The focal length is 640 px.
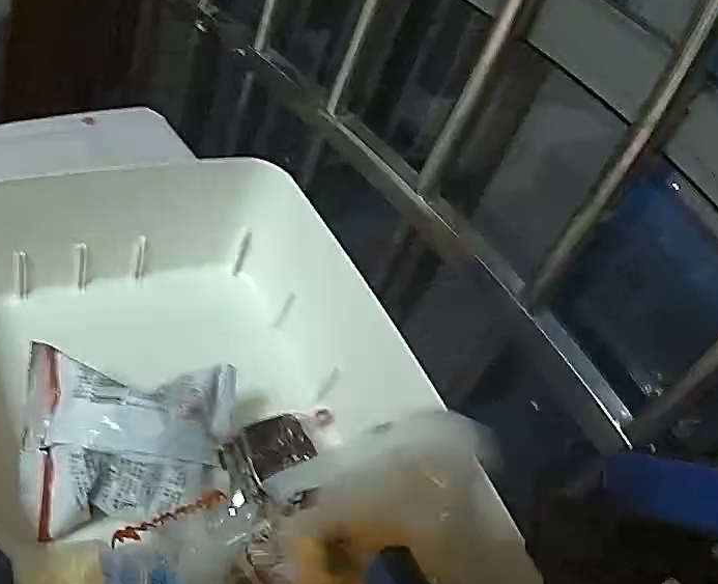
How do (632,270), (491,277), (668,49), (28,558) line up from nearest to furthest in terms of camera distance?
(28,558) → (668,49) → (632,270) → (491,277)

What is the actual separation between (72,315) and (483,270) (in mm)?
282

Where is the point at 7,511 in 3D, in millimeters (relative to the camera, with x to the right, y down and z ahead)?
(-166, 104, 259)

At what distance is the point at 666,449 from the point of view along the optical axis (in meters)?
0.39

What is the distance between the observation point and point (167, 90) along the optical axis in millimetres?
741

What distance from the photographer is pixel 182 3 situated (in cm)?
66.2

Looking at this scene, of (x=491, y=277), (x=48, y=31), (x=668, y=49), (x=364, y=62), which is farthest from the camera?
(x=48, y=31)

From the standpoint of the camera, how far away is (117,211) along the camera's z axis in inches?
14.02

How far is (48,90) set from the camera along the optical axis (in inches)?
33.26

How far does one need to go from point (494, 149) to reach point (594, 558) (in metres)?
0.36

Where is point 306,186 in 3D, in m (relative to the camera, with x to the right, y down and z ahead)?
(-0.046, -0.099, 0.593)

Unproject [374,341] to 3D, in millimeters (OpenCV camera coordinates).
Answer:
(8, 26, 337)

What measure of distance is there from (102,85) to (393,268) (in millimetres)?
611

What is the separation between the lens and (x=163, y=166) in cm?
35.5

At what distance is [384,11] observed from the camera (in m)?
0.48

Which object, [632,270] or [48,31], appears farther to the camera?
[48,31]

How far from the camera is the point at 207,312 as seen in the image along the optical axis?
403mm

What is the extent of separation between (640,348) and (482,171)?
0.17 m

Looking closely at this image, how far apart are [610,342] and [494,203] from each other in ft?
0.42

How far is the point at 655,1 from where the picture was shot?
331mm

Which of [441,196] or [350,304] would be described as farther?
[441,196]

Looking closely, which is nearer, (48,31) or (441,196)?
(441,196)

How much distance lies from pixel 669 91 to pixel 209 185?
286mm
